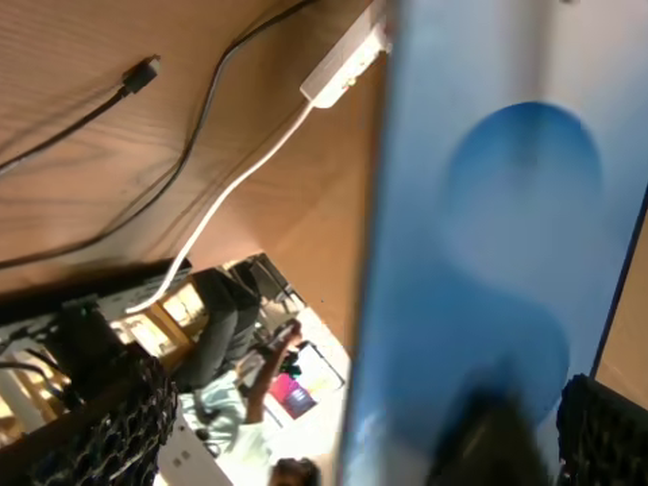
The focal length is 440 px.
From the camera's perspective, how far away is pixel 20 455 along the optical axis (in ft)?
0.213

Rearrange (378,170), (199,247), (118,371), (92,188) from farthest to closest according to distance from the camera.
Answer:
1. (199,247)
2. (118,371)
3. (92,188)
4. (378,170)

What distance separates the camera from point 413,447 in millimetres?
113

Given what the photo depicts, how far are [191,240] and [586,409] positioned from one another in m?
0.588

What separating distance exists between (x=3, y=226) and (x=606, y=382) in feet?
3.111

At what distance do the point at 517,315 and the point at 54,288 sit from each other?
20.78 inches

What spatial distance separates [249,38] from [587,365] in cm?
36.8

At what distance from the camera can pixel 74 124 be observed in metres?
0.335

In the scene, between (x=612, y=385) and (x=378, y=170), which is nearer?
(x=378, y=170)

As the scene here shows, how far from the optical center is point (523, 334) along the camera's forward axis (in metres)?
0.108

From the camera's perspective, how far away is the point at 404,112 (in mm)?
87

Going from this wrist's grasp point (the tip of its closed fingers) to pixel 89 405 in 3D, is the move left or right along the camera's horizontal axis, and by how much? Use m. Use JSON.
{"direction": "left", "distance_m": 0.049}

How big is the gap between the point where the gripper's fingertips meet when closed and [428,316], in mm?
24

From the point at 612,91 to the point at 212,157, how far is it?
0.460m

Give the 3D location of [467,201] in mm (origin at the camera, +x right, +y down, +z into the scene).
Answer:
(32, -9, 95)

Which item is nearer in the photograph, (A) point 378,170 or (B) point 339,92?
(A) point 378,170

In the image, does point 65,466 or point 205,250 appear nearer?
point 65,466

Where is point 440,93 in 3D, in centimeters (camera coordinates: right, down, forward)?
(2.4, -3.0, 8.7)

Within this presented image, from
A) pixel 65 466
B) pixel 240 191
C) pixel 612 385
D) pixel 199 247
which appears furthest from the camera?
pixel 612 385

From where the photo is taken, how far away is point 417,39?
0.083 m

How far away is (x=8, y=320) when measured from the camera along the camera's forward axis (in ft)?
1.513

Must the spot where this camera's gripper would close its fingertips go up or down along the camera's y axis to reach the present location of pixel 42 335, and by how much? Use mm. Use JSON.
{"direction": "down", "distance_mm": 66}

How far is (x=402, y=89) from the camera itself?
0.085 meters

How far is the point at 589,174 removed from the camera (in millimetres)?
99

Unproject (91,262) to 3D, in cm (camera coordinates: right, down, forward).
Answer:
(-25.9, 2.2, 51.7)

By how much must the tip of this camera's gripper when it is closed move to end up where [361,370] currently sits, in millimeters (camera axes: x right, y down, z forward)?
(0, -4, 7)
